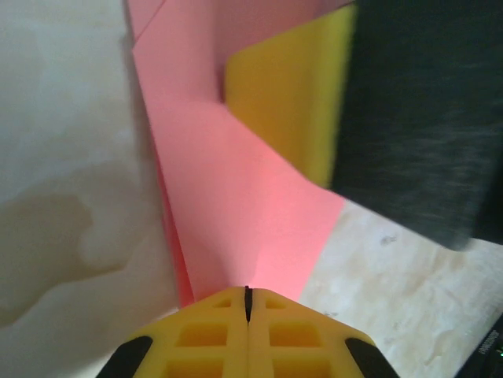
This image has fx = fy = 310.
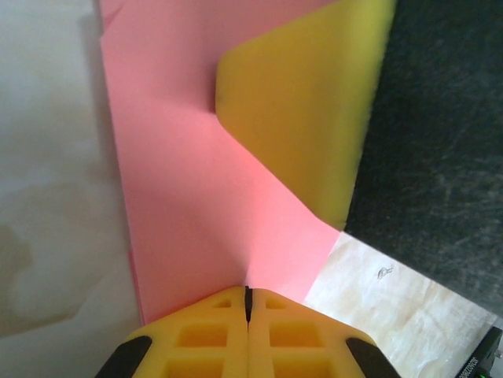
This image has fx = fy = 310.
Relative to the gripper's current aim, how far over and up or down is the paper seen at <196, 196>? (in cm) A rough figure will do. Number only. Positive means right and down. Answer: [-1, -4]
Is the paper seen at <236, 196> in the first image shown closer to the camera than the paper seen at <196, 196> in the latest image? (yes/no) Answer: no
